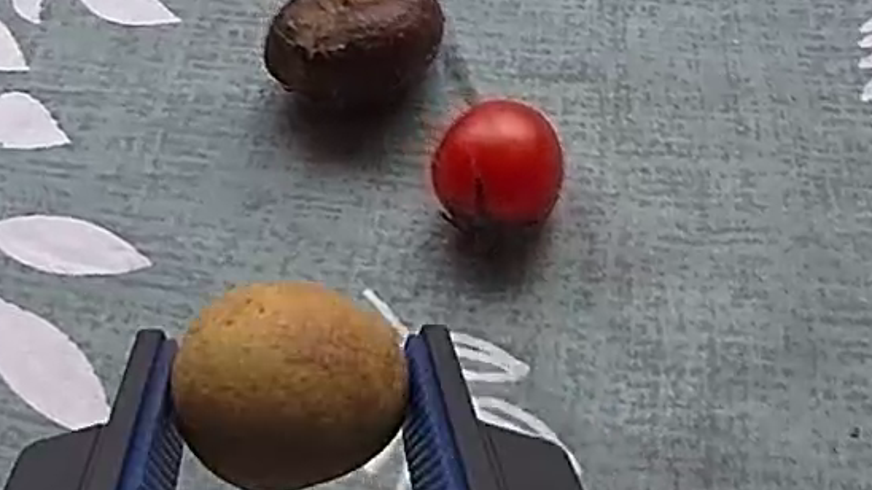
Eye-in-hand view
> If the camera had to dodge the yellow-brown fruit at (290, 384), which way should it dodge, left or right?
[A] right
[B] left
A
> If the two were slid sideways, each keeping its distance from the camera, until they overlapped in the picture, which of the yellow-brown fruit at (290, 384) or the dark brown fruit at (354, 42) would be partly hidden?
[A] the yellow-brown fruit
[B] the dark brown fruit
B
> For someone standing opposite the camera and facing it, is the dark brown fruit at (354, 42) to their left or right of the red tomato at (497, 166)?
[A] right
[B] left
A
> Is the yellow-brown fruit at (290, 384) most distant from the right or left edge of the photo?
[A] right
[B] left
A
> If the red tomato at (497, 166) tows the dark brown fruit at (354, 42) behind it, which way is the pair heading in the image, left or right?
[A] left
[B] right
B
